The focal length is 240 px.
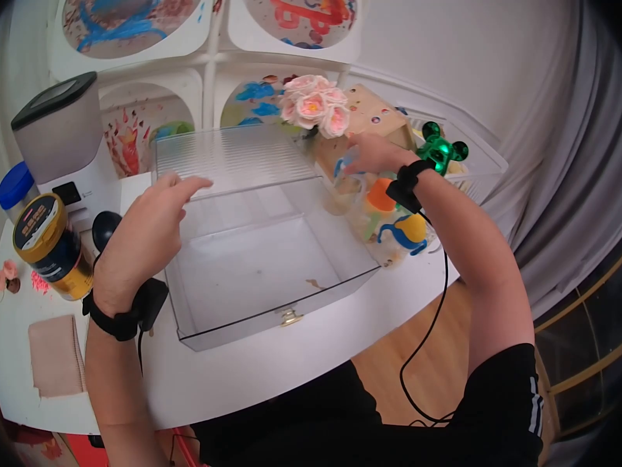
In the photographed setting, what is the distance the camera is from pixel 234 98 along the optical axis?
2.163ft

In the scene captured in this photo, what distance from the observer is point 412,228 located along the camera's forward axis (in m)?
0.429

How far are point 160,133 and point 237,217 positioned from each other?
399 mm

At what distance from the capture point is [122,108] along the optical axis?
0.438 meters

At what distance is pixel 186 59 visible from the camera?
1.438 feet

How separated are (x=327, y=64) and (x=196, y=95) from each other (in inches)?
17.25

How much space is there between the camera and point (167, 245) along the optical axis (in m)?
0.206

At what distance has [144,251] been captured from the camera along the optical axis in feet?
0.592

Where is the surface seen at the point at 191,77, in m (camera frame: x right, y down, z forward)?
(-0.330, -0.436, 0.500)

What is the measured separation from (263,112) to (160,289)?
2.397 feet

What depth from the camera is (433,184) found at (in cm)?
30.8

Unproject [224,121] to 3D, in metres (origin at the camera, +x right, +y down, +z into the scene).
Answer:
(-0.282, -0.368, 0.687)

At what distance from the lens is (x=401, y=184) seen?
36.3 cm

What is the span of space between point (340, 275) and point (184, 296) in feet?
1.007

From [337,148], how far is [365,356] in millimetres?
931

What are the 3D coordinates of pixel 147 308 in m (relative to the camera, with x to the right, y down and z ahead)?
(-0.193, 0.092, 0.224)

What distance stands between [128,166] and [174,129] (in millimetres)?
196

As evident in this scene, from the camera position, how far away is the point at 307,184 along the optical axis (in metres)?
0.636
